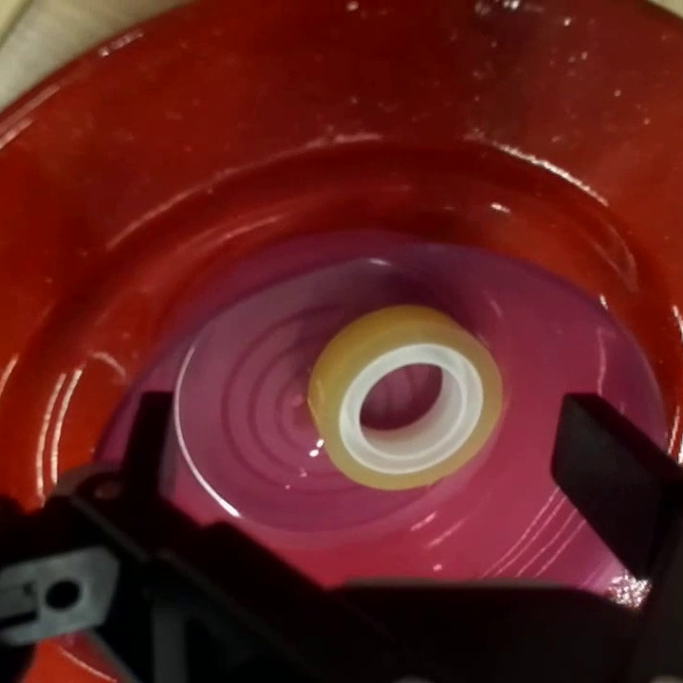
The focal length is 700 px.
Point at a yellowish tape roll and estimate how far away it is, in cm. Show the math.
Location: (396, 458)
Edge pixels: (322, 437), (489, 353)
Apparent size = √((489 - 322)² + (437 - 353)²) = 187 px
True size ≈ 4.6 cm
Distance from the camera = focal length · true size / apparent size = 700 · 4.6 / 187 = 17.2 cm
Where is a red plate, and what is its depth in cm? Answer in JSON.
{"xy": [552, 134], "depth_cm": 15.0}
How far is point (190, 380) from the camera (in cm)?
17.2
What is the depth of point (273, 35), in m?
0.129
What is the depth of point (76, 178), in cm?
13.4
